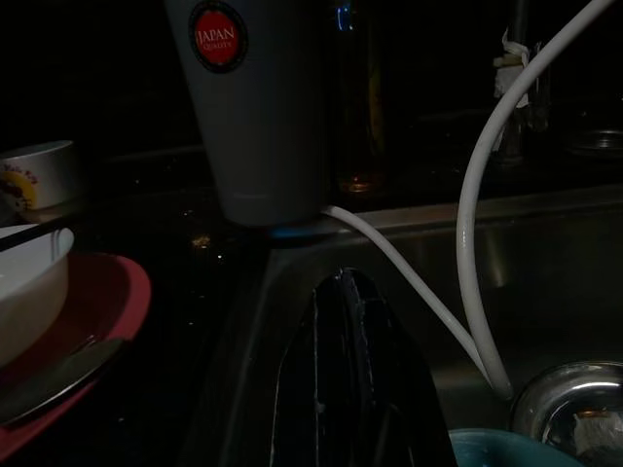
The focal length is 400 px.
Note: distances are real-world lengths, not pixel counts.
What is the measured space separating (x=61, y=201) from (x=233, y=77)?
0.872ft

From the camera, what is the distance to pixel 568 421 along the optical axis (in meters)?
0.313

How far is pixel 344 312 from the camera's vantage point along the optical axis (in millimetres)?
83

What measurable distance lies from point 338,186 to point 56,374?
28.7 centimetres

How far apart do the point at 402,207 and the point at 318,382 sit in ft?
1.089

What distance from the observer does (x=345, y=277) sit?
94 millimetres

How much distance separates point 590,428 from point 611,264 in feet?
0.501

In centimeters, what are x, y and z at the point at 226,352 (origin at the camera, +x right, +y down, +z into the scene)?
(-5.1, 7.7, 23.4)

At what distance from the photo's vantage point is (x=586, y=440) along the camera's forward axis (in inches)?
11.83

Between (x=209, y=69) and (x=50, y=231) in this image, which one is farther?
(x=209, y=69)

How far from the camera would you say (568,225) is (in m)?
0.363

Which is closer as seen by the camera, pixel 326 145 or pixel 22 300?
pixel 22 300

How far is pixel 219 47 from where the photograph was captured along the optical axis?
0.285 metres

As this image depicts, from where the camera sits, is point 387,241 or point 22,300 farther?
point 387,241

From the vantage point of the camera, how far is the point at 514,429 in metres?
0.317

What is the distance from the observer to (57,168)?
0.418 metres

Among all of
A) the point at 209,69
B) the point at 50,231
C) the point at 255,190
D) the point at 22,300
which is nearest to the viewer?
the point at 22,300

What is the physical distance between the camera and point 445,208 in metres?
0.376

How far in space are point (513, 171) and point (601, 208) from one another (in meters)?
0.083

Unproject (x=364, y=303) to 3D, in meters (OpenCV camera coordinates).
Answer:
(0.012, 0.017, 0.085)

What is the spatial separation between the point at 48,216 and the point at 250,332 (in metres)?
0.297

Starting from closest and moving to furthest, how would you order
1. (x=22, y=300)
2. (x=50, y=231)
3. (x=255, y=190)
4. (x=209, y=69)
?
(x=22, y=300), (x=50, y=231), (x=209, y=69), (x=255, y=190)

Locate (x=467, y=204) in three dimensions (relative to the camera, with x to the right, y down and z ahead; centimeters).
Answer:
(9.4, -1.2, 23.3)
